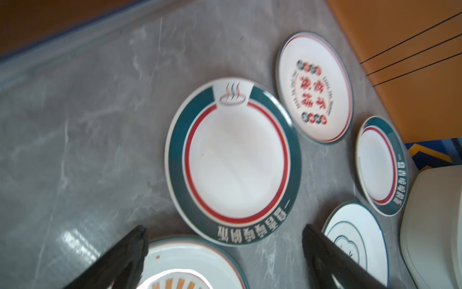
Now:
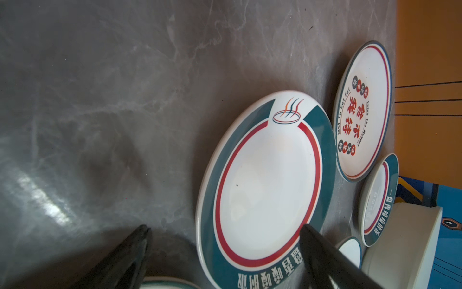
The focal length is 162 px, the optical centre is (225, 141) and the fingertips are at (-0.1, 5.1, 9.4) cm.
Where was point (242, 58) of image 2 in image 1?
[188, 69]
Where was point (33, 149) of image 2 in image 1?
[65, 138]
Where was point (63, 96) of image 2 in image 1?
[79, 109]
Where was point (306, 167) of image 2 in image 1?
[270, 139]
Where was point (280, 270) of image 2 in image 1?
[263, 226]
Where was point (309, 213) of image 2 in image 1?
[285, 178]
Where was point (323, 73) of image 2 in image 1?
[264, 65]
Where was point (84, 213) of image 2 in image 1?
[94, 175]
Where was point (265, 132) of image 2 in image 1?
[217, 114]
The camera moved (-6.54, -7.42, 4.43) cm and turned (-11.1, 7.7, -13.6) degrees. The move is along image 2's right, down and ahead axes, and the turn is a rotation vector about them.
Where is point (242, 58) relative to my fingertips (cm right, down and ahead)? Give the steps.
In image 1: (188, 69)
Lens distortion: small
Corrected for the turn = (188, 69) rotated by (11.1, -7.7, 13.6) degrees = (184, 13)
Shift in x = 184 - 242 = -58 px
Pixels from centre = 184 - 225 = -41 px
Depth = (focal length * move right - pixels from centre * move ahead) / shift = (162 * (-6.54) - (-41) * 4.43) / (-58) = (-1059.48 - (-181.63)) / (-58) = -877.85 / (-58) = 15.1 cm
Right of the camera ~ 1.7 cm
Down from the camera ~ -7.3 cm
Offset = (right, down, depth) - fingertips = (1.7, -7.3, 15.1) - (-0.1, 5.1, 9.4) = (1.8, -12.4, 5.7) cm
If I closed now, would that point be between the fingertips? no
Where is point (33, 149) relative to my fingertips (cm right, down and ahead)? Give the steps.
In image 1: (65, 138)
Lens distortion: small
Corrected for the turn = (65, 138) rotated by (11.1, -7.7, 13.6) degrees = (16, 54)
Shift in y = 54 - 149 = -95 px
Pixels from centre = 54 - 141 = -87 px
Depth = (focal length * move down - pixels from centre * move ahead) / shift = (162 * (-7.42) - (-87) * 4.43) / (-95) = (-1202.04 - (-385.41)) / (-95) = -816.63 / (-95) = 8.6 cm
Right of the camera = (x - centre x) * depth / focal length = (33 - 225) * 8.6 / 162 = -10.2 cm
Down from the camera = (y - centre y) * depth / focal length = (149 - 141) * 8.6 / 162 = 0.4 cm
Offset = (right, down, depth) - fingertips = (-10.2, 0.4, 8.6) - (-0.1, 5.1, 9.4) = (-10.1, -4.7, -0.8) cm
If I closed now, would that point be between the fingertips? no
